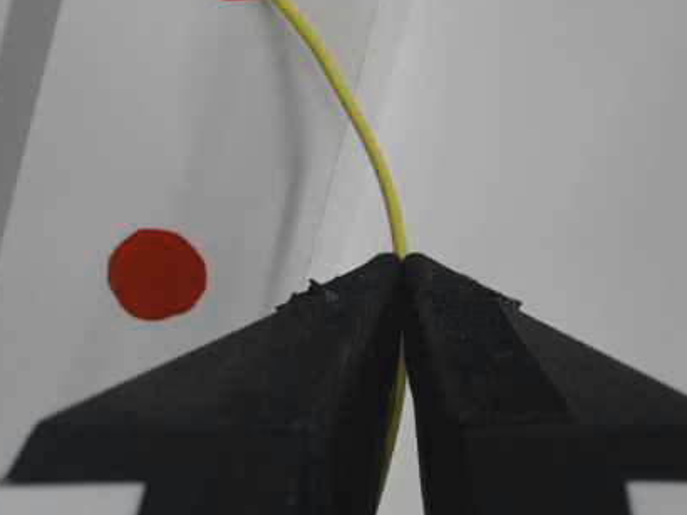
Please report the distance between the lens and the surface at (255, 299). Roughly 19.5 cm.
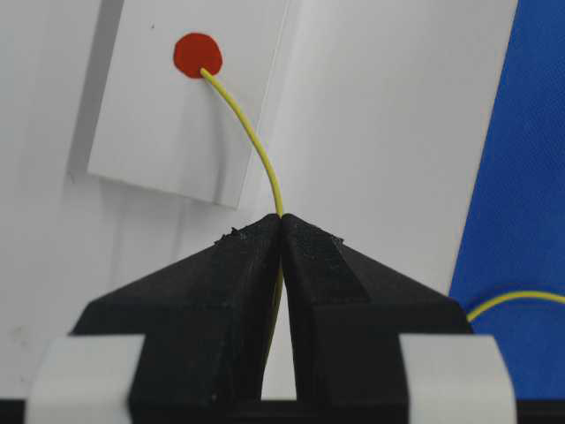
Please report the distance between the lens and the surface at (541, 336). Roughly 23.9 cm.
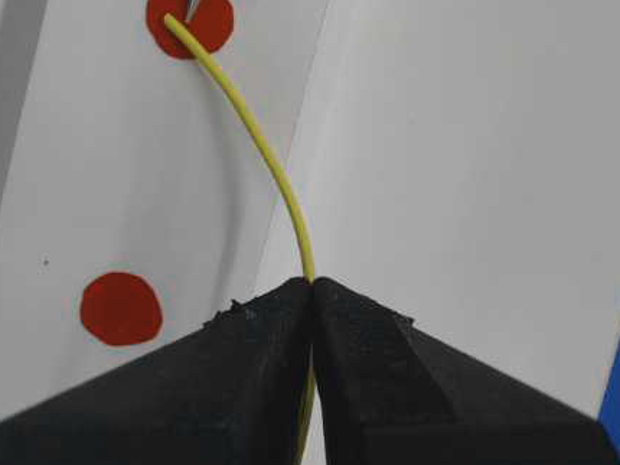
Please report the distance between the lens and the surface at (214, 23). Roughly 18.7 cm.
